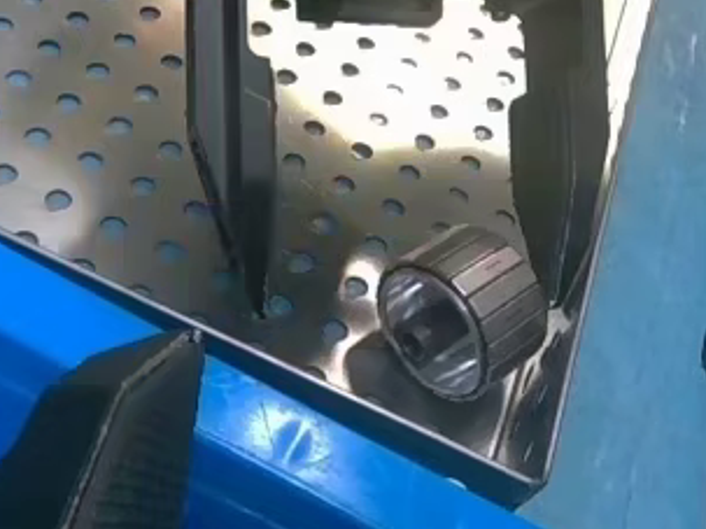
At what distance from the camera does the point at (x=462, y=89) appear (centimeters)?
Approximately 28.4 cm.
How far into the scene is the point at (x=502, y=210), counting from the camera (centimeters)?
About 25.8 cm from the camera.
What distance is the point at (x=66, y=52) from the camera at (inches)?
10.0 in.
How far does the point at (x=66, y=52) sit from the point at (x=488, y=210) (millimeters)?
Straight line: 124 mm.
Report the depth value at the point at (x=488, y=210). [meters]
Looks like 0.255 m.
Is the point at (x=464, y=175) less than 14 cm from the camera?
No.
